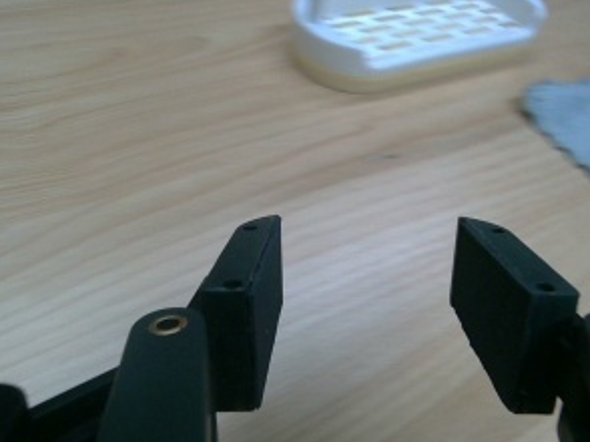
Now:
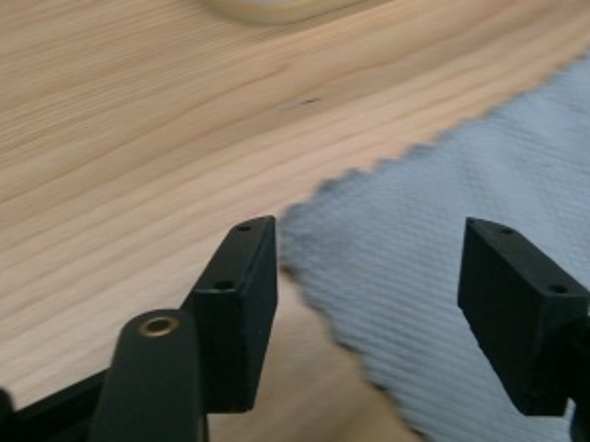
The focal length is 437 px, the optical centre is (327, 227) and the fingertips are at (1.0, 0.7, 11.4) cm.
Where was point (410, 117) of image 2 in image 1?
[469, 177]
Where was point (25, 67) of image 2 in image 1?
[164, 107]
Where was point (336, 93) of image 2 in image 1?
[411, 152]
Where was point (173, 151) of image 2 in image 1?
[282, 186]
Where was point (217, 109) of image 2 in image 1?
[317, 156]
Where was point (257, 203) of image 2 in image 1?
[348, 234]
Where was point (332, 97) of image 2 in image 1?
[408, 155]
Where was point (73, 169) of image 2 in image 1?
[203, 192]
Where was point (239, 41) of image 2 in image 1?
[332, 103]
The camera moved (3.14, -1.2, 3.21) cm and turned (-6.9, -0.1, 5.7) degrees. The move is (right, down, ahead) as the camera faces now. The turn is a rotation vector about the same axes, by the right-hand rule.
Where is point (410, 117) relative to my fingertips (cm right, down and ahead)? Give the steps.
Same point in image 1: (469, 177)
Lens distortion: small
Corrected for the turn = (469, 177) rotated by (6.9, 0.1, -5.7) degrees = (465, 108)
Disparity in x = 465 - 410 = 55 px
Pixels from centre = 465 - 327 = 138 px
Depth = (focal length * move right - pixels from centre * move ahead) / disparity = (437 * 3.14 - 138 * 3.21) / 55 = (1372.18 - 442.98) / 55 = 929.2 / 55 = 16.9 cm
Right of the camera = (x - centre x) * depth / focal length = (410 - 327) * 16.9 / 437 = 3.2 cm
Down from the camera = (y - centre y) * depth / focal length = (117 - 227) * 16.9 / 437 = -4.3 cm
From the fingertips = (right, down, depth) - fingertips = (3.2, -4.3, 16.9) - (1.0, 0.7, 11.4) = (2.2, -5.0, 5.5) cm
Would the fingertips close on that exact spot? no
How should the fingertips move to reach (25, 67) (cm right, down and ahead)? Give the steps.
Same point in image 1: (164, 107)
Lens distortion: small
Corrected for the turn = (164, 107) rotated by (6.9, 0.1, -5.7) degrees = (144, 66)
Disparity in x = 144 - 25 = 119 px
Pixels from centre = 144 - 327 = -183 px
Depth = (focal length * move right - pixels from centre * move ahead) / disparity = (437 * 3.14 - (-183) * 3.21) / 119 = (1372.18 - (-587.43)) / 119 = 1959.61 / 119 = 16.5 cm
Right of the camera: about -11.6 cm
Down from the camera: about -6.1 cm
From the fingertips = (right, down, depth) - fingertips = (-11.6, -6.1, 16.5) - (1.0, 0.7, 11.4) = (-12.6, -6.8, 5.1) cm
Would the fingertips close on that exact spot? no
